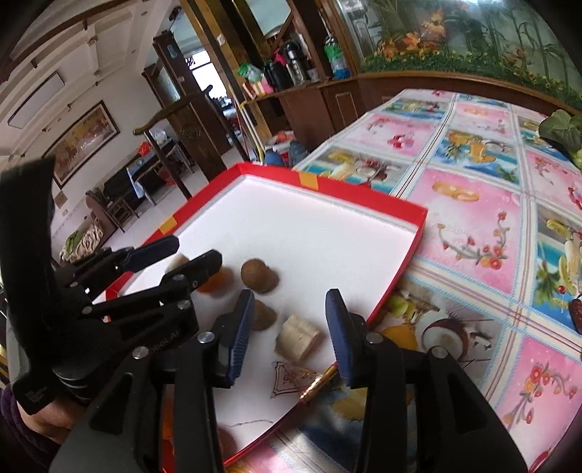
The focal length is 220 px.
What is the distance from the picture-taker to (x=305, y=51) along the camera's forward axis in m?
1.266

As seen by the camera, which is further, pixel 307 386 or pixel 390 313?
pixel 390 313

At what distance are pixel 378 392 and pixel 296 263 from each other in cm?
13.5

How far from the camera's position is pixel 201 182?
2.846 m

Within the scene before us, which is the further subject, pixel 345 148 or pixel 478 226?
pixel 345 148

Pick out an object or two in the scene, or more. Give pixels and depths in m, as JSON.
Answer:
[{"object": "red-rimmed white tray", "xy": [364, 198], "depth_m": 0.185}, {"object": "pale chunk", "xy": [298, 337], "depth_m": 0.124}, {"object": "gold stick", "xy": [320, 382], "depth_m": 0.092}]

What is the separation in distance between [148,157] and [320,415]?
3.844 m

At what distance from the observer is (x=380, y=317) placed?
13.3 cm

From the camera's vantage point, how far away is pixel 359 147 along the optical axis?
0.956 ft

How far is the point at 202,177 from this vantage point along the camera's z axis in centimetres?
302.2

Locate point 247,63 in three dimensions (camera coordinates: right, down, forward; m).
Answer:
(-0.342, -1.471, 1.419)

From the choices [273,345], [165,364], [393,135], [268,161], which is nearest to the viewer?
[165,364]

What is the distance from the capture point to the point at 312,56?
1.115 meters

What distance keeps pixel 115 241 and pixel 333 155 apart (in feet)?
12.644

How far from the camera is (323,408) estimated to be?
10.4 cm

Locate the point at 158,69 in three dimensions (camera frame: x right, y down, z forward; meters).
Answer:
(-2.570, -3.366, 2.874)

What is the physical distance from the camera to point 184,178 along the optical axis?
3402 millimetres

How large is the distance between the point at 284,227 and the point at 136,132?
3.291 ft
